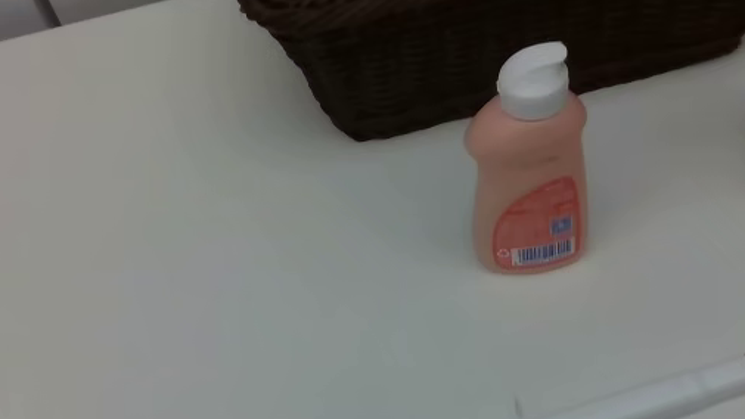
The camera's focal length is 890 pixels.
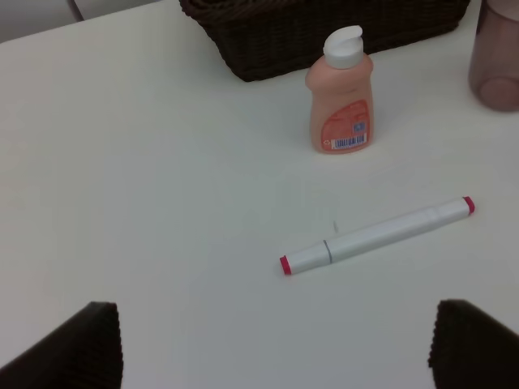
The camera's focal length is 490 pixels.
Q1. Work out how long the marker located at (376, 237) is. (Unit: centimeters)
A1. 15.6

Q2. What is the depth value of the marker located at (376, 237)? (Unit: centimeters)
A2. 38.1

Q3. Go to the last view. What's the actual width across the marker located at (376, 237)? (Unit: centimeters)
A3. 1.7

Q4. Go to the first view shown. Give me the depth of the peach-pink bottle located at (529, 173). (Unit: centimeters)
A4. 39.2

